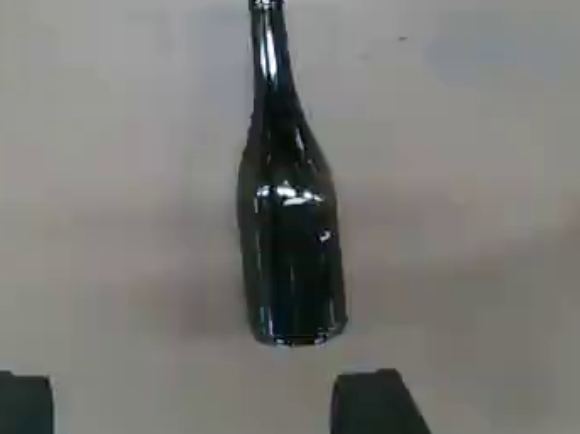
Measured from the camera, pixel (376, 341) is 643 mm away.
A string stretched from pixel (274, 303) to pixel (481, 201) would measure 223 mm.
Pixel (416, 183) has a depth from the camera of 616 mm.
